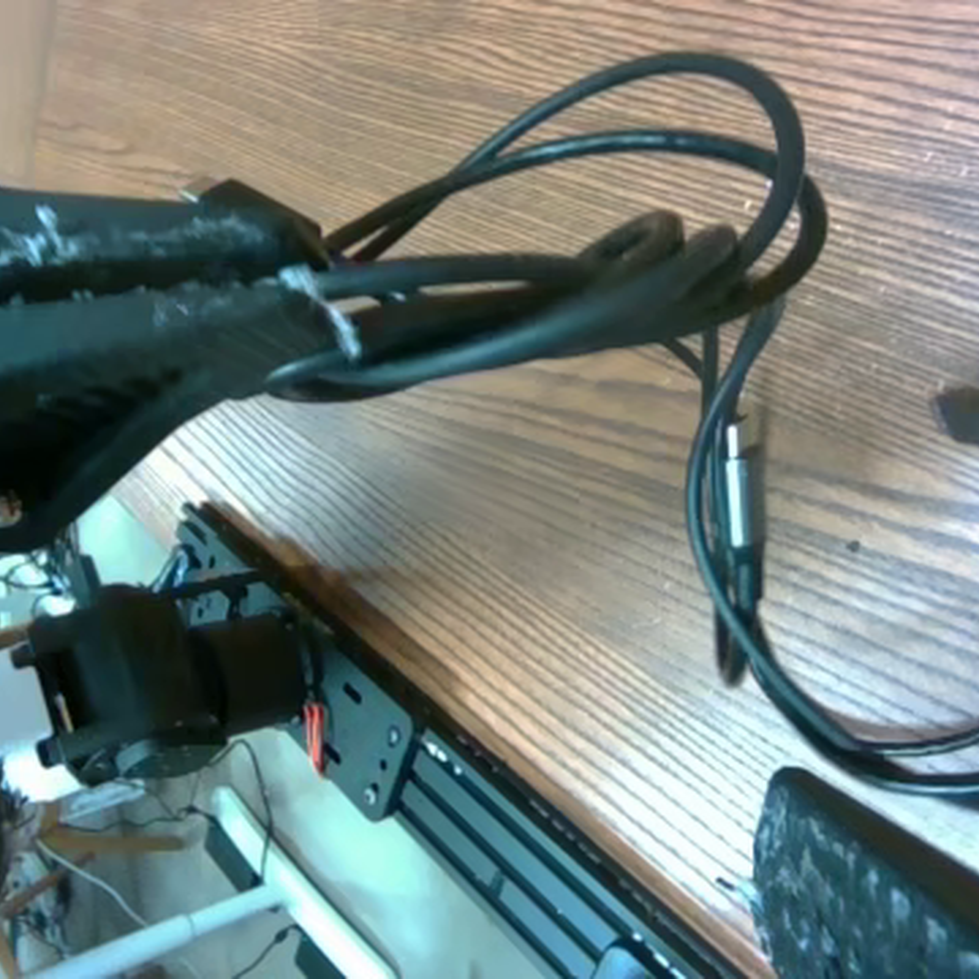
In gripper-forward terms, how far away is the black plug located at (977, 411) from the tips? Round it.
8 inches
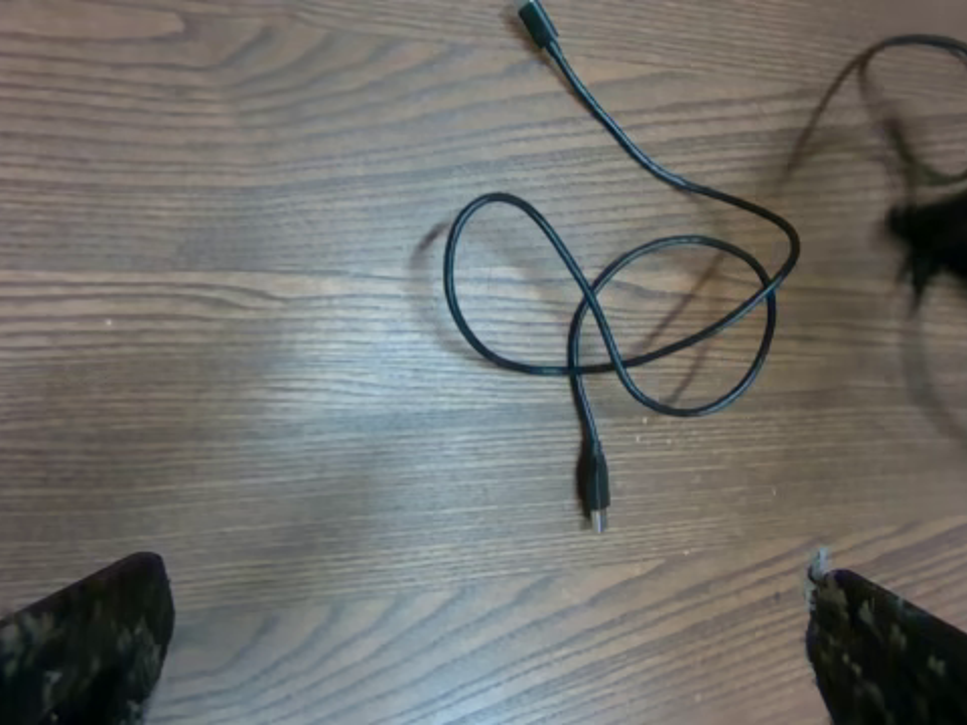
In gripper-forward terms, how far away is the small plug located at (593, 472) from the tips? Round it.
9 inches
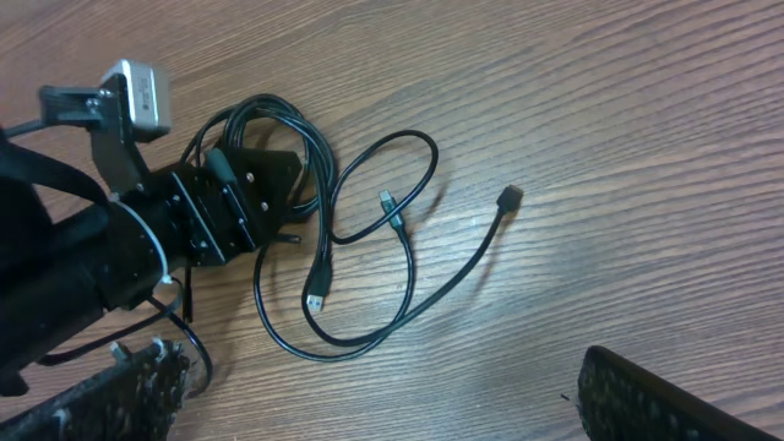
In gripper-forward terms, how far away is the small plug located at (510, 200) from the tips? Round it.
8 inches
